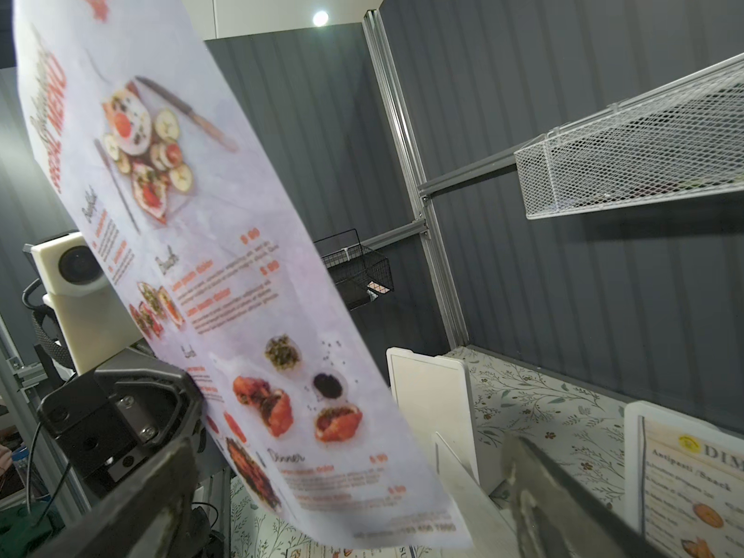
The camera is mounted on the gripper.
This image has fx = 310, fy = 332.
Prompt: Is the gripper currently to the right of the menu located at x=149, y=152, so that it must move left?
Response: Yep

Prompt: on the wrist cam picture how far up or down is the menu located at x=149, y=152 from where the fingers aim
Response: Up 7.6cm

Prompt: Please estimate how far the menu located at x=149, y=152 lies ahead of the gripper tips along its pointing axis.
Response: 3.5cm

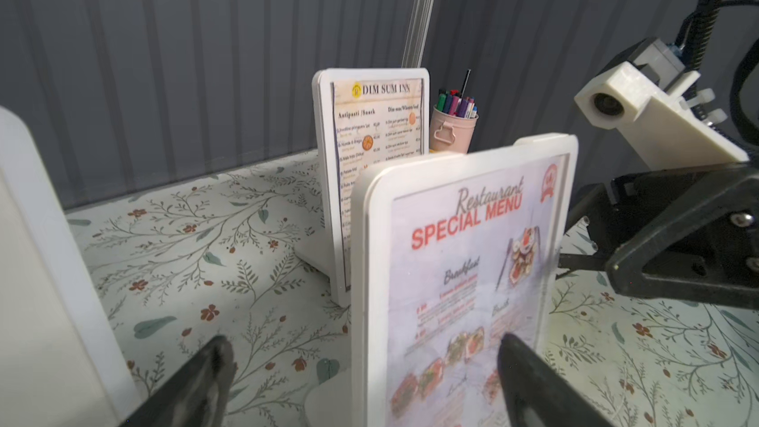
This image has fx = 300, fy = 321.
Prompt: Is the gripper currently to the right of the menu located at x=474, y=230, so that it must move left?
Response: Nope

Prompt: on the wrist cam picture how far up or down is the menu located at x=474, y=230 from where the fingers aim
Response: Up 0.4cm

Prompt: Please estimate how far the menu located at x=474, y=230 lies ahead of the gripper tips along its pointing axis.
Response: 5.3cm

